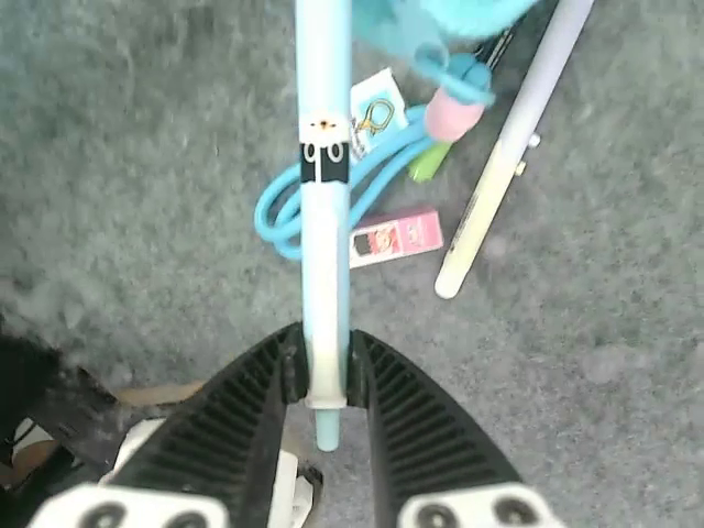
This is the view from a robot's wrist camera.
the pink tag at (396, 233) distance from viewpoint	20.8 centimetres
the pale blue pen at (325, 220)/the point at (370, 296) farther from lens	the point at (370, 296)
the long white-lilac pen at (506, 165) z-depth	20.6 centimetres
3D distance between the long white-lilac pen at (506, 165) and the pink tag at (396, 233)	5.3 centimetres
depth at the point at (639, 199)	22.4 centimetres
the point at (80, 308) distance from viewpoint	23.1 centimetres
range the point at (630, 318) to the pale blue pen at (325, 220)	19.2 centimetres
depth at the point at (414, 310)	23.7 centimetres
